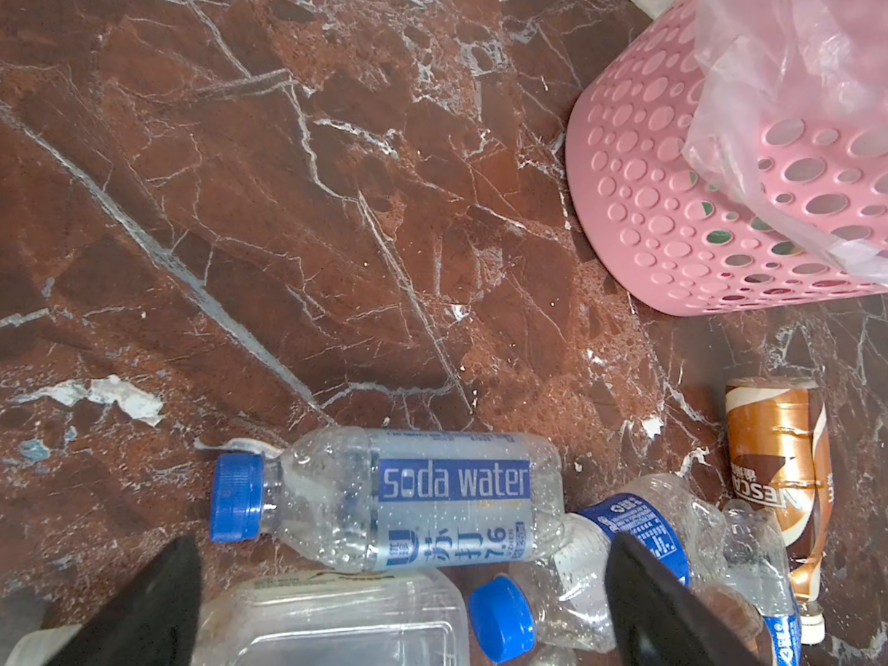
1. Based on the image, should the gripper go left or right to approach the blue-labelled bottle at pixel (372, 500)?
left
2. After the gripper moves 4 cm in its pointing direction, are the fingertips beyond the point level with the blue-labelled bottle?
no
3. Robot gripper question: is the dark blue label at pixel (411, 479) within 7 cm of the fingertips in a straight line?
no
